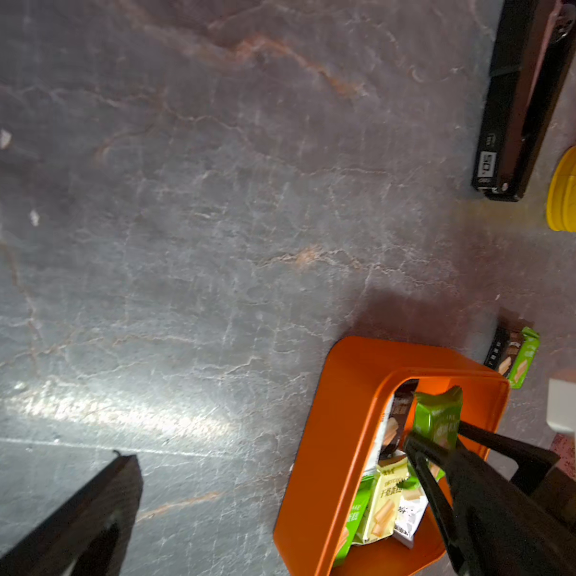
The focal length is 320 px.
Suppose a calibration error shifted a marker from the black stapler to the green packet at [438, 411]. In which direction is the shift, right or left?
left

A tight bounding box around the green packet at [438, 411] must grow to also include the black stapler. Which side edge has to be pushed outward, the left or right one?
right

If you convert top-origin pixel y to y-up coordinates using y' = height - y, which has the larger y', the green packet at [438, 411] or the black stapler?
the black stapler

